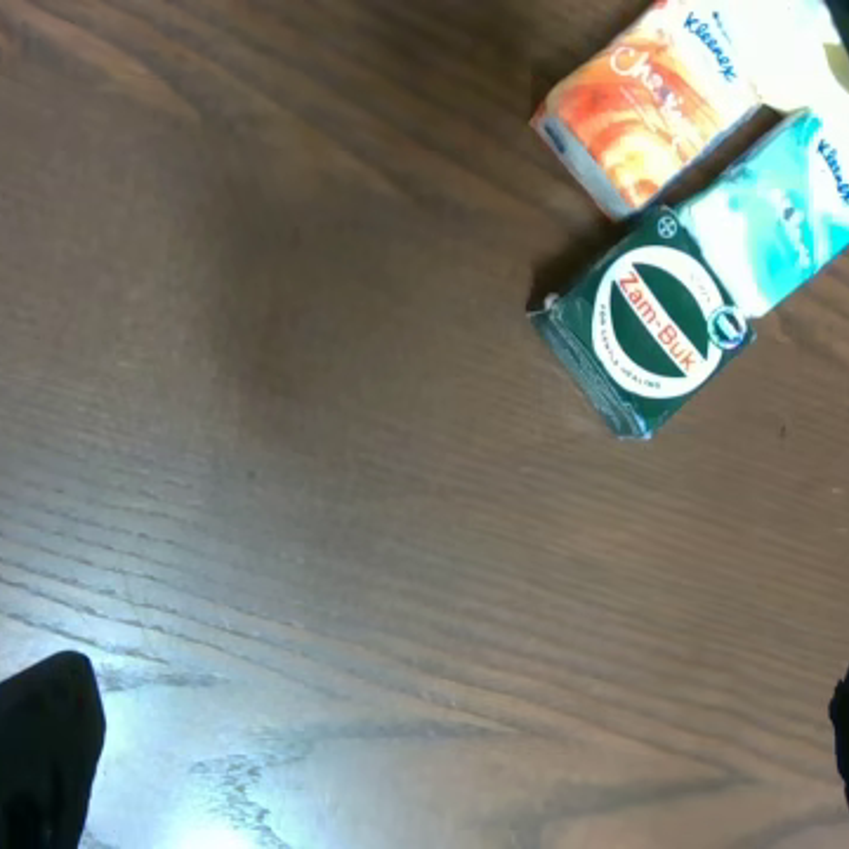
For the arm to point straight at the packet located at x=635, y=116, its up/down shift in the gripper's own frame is 2 in up.
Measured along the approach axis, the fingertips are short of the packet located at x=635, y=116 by 9 in.
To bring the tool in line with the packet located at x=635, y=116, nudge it right.
